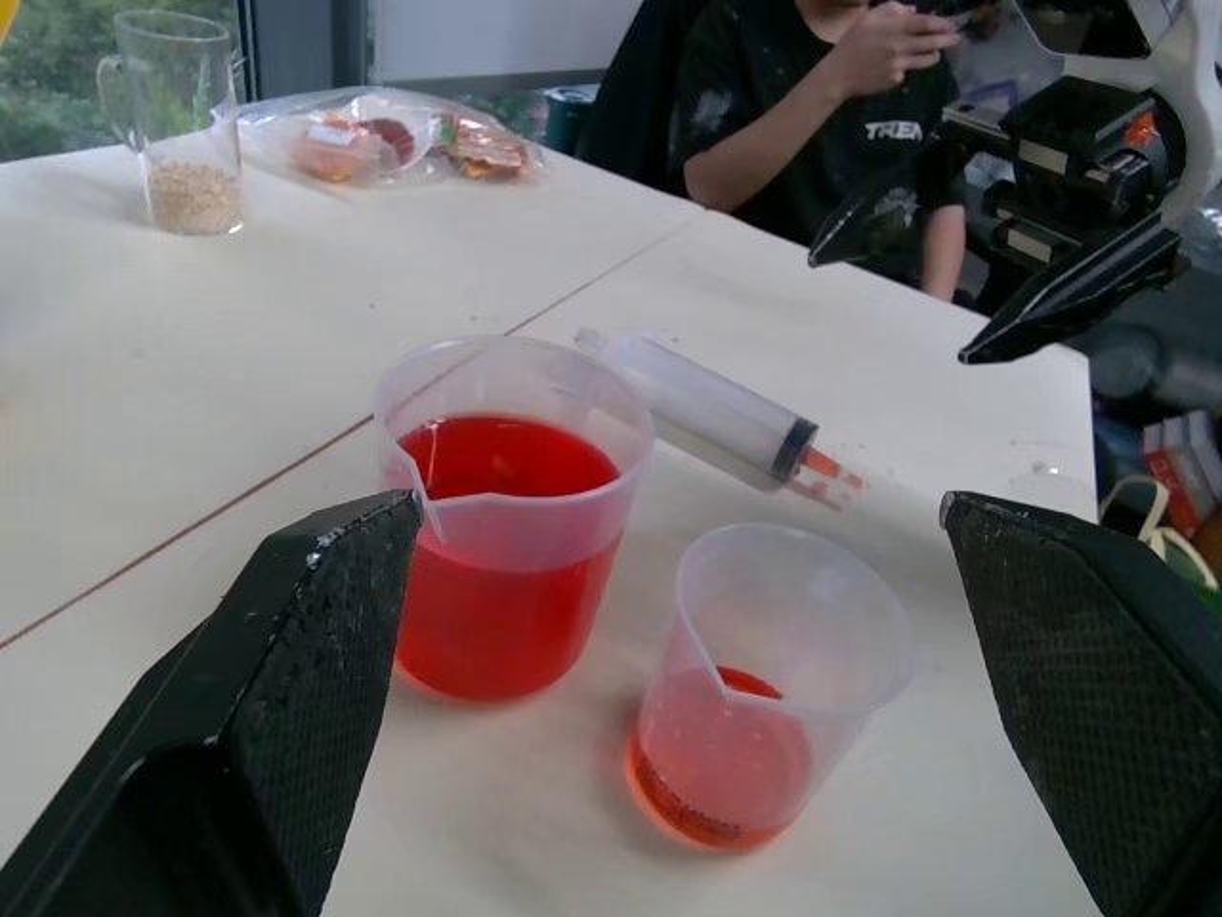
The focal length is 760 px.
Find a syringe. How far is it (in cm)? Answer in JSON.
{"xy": [718, 411], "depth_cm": 43.6}
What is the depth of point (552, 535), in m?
0.231
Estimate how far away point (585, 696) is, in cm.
29.2
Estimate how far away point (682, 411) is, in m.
0.446
